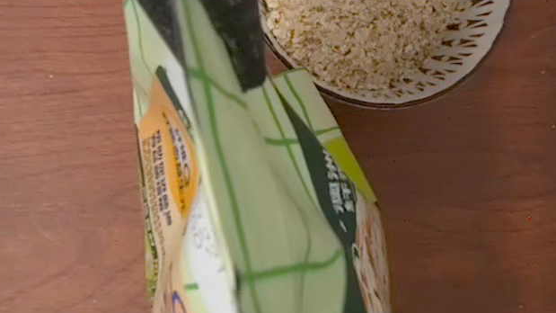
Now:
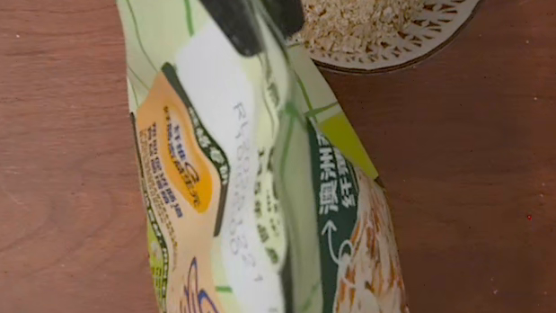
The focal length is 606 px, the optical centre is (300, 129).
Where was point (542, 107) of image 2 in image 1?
out of view
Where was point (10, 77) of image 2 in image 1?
[43, 116]
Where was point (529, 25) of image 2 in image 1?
[543, 56]
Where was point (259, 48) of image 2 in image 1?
moved
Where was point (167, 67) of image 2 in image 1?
moved
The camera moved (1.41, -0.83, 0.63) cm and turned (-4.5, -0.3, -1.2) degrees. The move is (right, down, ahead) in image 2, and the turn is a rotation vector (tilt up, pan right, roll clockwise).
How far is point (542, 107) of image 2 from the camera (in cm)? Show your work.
In image 1: out of view, so can't triangulate
Depth ≈ 29.8 cm
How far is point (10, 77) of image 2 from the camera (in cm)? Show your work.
In image 1: (43, 116)
Lens distortion: small
Without the rotation = (43, 116) rotated by (4.5, 0.3, 1.2) degrees = (46, 63)
Parallax in x = 46 − 10 = 36 px
Pixels from centre = 46 − 300 = -254 px
Depth = (focal length × move right − pixels from centre × move ahead) / parallax = (606 × 1.41 − (-254) × 0.63) / 36 = (854.46 − (-160.02)) / 36 = 1014.48 / 36 = 28.2 cm
